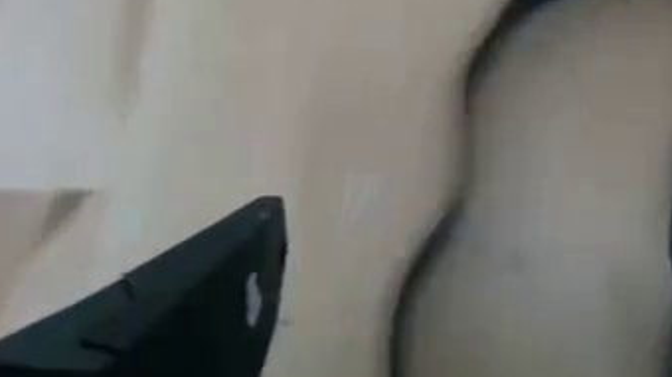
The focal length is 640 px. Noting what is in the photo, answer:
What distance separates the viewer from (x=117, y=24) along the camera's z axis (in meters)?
0.167

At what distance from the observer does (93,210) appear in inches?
6.01

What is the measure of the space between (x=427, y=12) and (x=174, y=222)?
0.075m

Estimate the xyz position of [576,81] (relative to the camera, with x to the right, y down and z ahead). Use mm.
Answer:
(54, -24, 137)

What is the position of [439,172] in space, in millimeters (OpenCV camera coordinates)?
(23, -3, 138)

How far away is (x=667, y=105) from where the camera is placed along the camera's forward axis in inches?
5.16

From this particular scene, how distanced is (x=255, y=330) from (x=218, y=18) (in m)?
0.095

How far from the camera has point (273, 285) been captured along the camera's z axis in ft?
0.319

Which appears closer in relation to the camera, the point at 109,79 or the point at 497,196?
the point at 497,196

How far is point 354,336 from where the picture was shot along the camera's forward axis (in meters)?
0.132

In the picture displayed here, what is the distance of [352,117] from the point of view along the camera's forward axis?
0.146m

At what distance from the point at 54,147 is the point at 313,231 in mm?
66

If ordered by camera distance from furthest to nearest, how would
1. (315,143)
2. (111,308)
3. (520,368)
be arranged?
(315,143), (520,368), (111,308)

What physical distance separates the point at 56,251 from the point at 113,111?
0.111 ft

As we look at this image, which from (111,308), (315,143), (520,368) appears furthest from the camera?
(315,143)

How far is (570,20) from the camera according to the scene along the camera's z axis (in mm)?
142

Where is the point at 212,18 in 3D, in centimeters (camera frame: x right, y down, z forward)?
(-3.0, -4.3, 16.2)

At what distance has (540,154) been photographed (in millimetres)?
134

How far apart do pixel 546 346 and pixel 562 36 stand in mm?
69

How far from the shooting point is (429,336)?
0.423 ft

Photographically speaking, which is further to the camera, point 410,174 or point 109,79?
point 109,79

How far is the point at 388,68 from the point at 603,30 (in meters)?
0.051

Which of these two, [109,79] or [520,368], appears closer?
[520,368]
